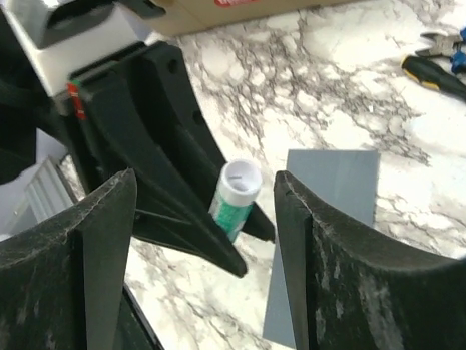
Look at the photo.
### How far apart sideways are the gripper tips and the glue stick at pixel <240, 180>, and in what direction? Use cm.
1.6 centimeters to the right

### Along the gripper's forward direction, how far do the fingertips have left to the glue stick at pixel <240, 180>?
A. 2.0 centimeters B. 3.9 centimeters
A

